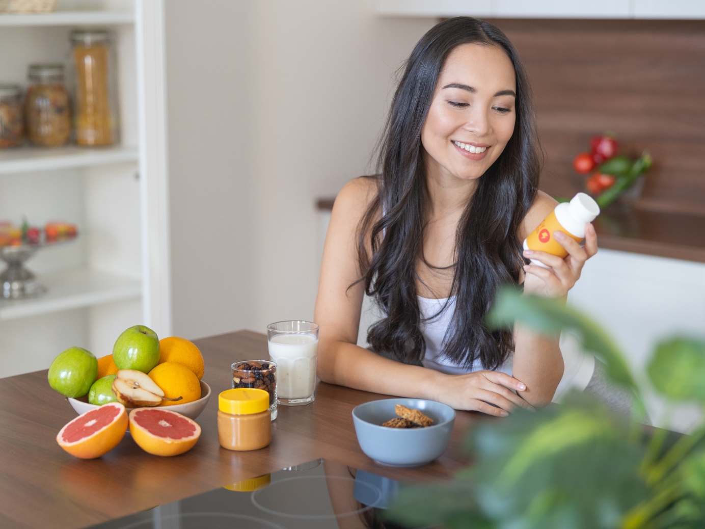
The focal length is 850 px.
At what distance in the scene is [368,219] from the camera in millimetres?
1678

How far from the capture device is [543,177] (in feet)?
10.6

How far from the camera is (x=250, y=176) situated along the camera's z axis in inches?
117

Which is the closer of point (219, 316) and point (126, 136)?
point (126, 136)

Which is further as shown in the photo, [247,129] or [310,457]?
[247,129]

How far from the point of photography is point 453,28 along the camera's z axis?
5.24 ft

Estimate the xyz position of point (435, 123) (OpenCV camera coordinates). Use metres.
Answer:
(0.15, -0.26, 1.59)

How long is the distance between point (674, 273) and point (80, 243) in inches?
67.8

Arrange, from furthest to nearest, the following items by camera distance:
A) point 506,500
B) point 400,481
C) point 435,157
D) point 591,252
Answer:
1. point 435,157
2. point 591,252
3. point 400,481
4. point 506,500

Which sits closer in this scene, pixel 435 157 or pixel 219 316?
pixel 435 157

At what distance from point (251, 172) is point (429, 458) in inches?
81.9

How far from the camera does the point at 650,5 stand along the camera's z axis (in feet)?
8.16

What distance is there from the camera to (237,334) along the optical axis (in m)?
1.61

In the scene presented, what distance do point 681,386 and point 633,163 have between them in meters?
2.71

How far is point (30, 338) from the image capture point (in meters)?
2.41

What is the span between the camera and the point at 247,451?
3.49 feet

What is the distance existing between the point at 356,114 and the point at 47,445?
234cm

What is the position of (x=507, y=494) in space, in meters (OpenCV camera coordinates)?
(0.07, 0.10, 0.36)

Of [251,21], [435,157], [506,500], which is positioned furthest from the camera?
[251,21]

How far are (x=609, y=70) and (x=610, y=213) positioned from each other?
52 cm

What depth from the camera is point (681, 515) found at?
41 centimetres

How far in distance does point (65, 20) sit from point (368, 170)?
4.43 ft

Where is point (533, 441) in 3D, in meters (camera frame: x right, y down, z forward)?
(0.08, 0.08, 0.37)
